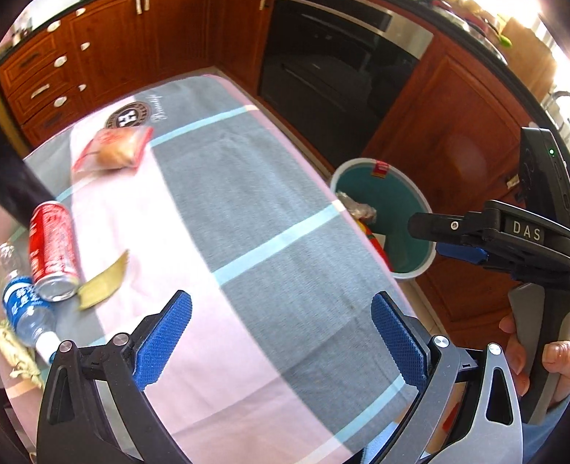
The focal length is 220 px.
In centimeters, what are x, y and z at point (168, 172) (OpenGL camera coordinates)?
(-13.8, 7.1, -23.5)

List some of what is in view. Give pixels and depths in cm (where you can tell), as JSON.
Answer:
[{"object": "red bread wrapper", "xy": [115, 148], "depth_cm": 20.1}, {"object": "red can", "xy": [51, 250]}, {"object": "black oven", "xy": [333, 68], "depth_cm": 55.0}, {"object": "blue-labelled bottle", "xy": [26, 313]}, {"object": "yellow scrap", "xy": [102, 283], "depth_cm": 16.4}]

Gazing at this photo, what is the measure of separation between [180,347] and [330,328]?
0.140m

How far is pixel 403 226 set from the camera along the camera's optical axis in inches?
17.43

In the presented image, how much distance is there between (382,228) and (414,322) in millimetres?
460

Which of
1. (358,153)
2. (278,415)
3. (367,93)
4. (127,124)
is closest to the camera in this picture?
(278,415)

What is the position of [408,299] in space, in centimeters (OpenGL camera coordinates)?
(48.5, -26.2, -75.6)

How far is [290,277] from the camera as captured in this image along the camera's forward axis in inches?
8.43

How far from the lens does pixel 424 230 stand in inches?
5.29

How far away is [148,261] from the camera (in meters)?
0.189

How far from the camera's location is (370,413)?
164 millimetres

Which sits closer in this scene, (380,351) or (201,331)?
(201,331)

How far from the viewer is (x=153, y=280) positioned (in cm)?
18.4

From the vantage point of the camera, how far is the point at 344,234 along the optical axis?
24.7 cm

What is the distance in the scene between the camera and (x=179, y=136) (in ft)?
0.859

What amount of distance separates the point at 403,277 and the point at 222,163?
0.990ft

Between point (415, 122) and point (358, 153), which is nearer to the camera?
point (415, 122)

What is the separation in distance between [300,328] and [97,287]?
20.6 cm
